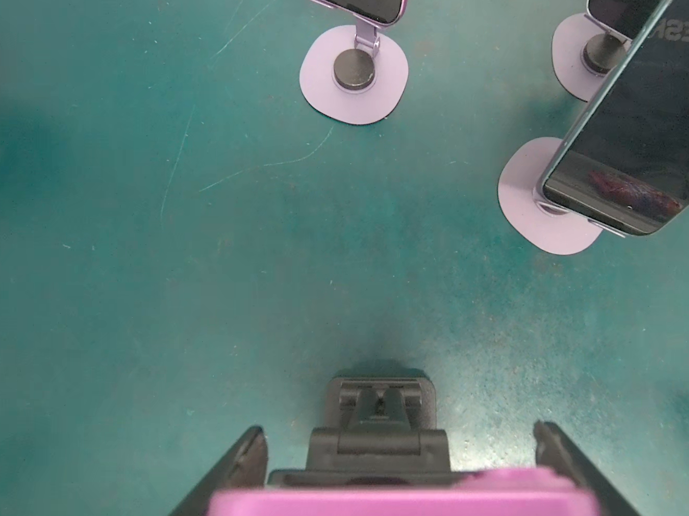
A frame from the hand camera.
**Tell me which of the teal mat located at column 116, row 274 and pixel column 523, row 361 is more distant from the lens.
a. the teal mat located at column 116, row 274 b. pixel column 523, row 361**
a. the teal mat located at column 116, row 274

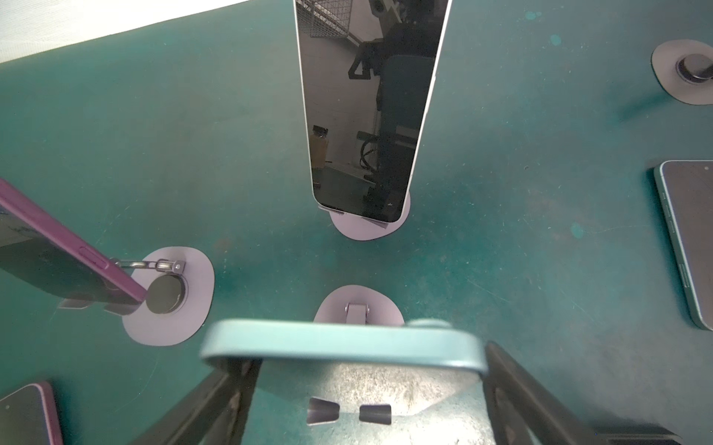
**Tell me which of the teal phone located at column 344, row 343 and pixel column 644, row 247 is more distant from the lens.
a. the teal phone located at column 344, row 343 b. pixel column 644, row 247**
b. pixel column 644, row 247

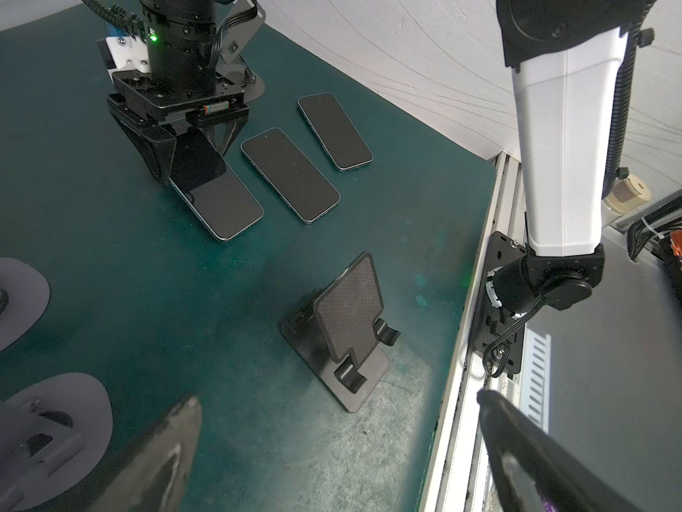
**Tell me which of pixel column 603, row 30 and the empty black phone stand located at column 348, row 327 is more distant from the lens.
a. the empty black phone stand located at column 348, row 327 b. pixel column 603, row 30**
a. the empty black phone stand located at column 348, row 327

